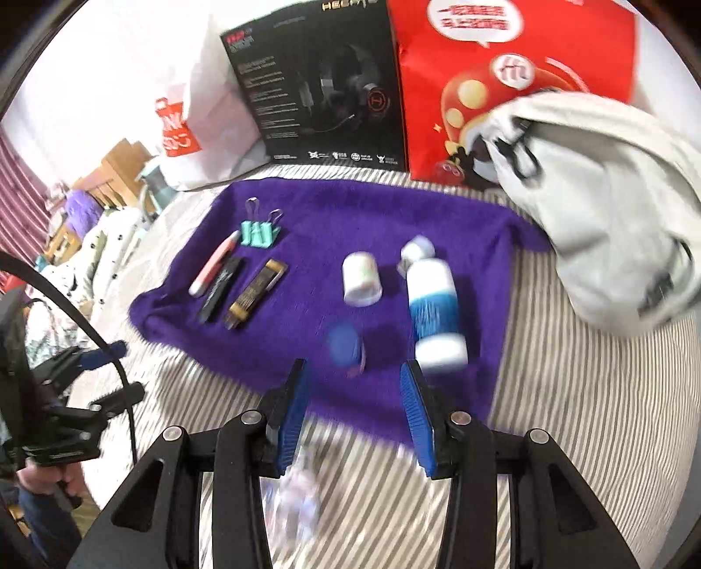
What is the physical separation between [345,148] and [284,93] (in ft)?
0.36

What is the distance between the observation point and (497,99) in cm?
16.0

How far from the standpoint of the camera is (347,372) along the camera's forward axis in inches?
7.82

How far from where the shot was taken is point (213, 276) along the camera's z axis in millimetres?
274

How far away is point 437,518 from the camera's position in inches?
5.40

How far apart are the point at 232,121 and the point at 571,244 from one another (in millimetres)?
416

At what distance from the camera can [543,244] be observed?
0.21 m

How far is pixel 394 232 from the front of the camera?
254mm

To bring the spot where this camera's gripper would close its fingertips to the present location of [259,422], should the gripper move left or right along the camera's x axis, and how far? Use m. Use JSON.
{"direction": "left", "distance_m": 0.031}

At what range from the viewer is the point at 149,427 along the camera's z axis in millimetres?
204

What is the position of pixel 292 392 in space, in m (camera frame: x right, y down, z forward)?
(-0.023, 0.034, 0.090)

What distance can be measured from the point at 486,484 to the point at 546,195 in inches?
7.07

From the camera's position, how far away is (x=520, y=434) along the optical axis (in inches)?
6.07

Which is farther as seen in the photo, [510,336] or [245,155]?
[245,155]

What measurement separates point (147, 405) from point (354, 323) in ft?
0.84

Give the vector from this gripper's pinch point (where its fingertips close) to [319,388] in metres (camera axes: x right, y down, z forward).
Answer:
(-0.030, 0.034, 0.069)

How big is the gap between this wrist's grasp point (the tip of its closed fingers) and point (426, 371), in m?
0.06

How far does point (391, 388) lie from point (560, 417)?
14.2 centimetres

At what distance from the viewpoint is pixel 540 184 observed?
14.2 cm

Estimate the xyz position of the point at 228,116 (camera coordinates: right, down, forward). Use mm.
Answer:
(-176, -250, 277)

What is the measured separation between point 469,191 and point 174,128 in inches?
15.56

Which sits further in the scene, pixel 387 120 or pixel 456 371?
pixel 387 120

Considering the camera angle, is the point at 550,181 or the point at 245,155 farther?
the point at 245,155

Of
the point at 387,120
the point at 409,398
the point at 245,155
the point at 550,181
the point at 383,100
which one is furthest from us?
the point at 245,155

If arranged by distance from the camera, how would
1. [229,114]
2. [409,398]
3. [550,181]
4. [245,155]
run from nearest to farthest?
[409,398]
[550,181]
[229,114]
[245,155]

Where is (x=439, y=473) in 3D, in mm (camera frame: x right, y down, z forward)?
(24, 50, 62)

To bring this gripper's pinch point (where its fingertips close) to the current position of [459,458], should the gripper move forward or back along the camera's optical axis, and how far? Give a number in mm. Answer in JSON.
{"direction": "back", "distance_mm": 68}
